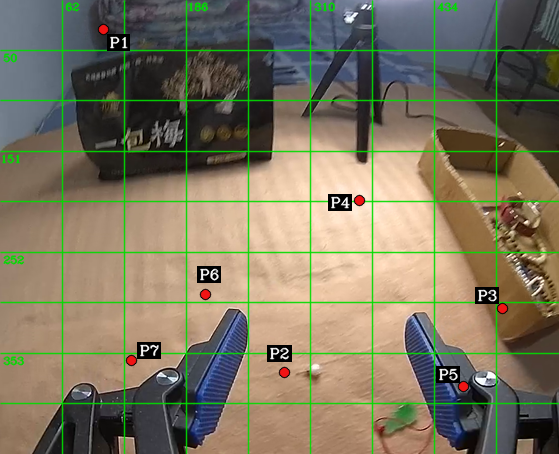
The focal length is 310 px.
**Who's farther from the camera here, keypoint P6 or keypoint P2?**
keypoint P6

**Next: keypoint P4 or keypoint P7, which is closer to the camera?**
keypoint P7

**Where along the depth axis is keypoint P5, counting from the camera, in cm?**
about 6.3 cm

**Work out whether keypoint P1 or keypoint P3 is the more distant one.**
keypoint P1

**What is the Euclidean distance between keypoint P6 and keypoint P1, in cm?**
about 105.1 cm

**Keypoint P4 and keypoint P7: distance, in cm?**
about 28.1 cm

